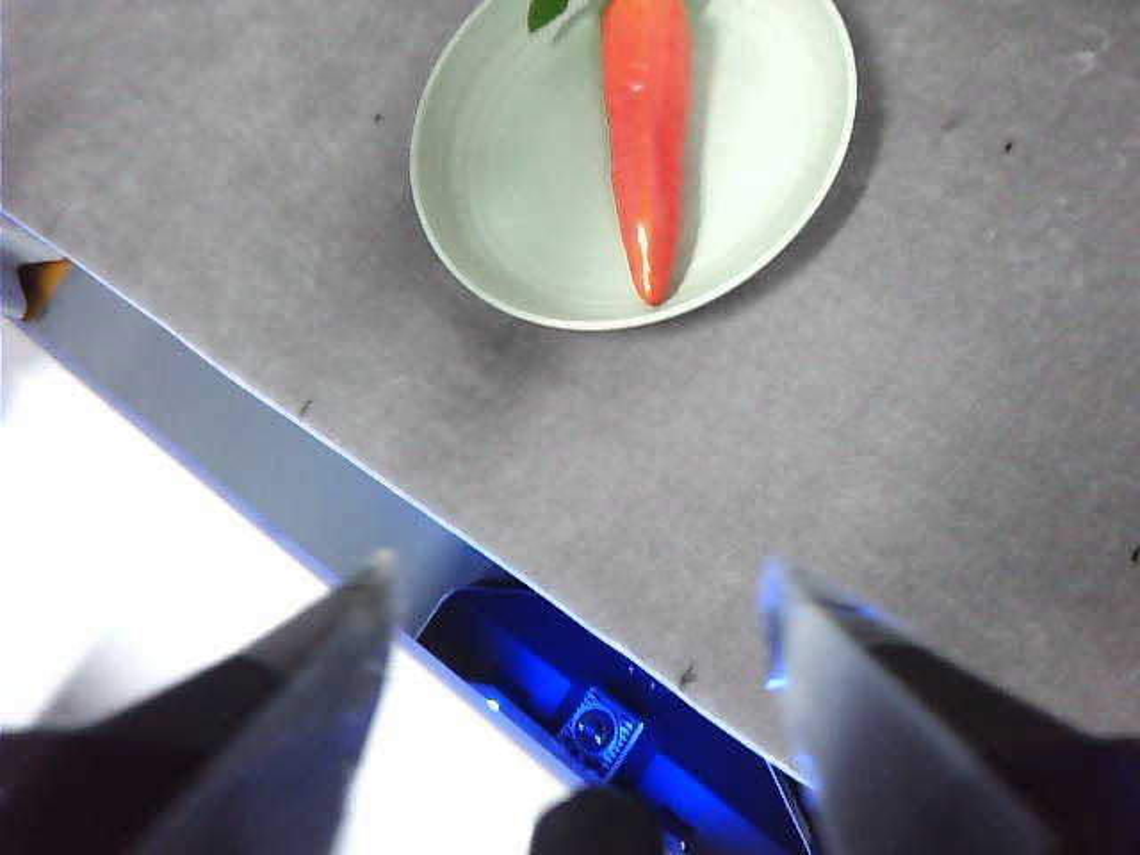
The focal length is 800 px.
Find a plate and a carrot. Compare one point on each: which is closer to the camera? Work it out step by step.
Plate: pixel (512, 195), depth ~ 38.8 cm
Carrot: pixel (643, 31), depth ~ 34.9 cm
Comparison: 34.9 < 38.8
Closer to the camera: carrot
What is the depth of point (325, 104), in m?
0.437
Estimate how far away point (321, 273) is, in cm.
40.8
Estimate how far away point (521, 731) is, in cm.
32.6
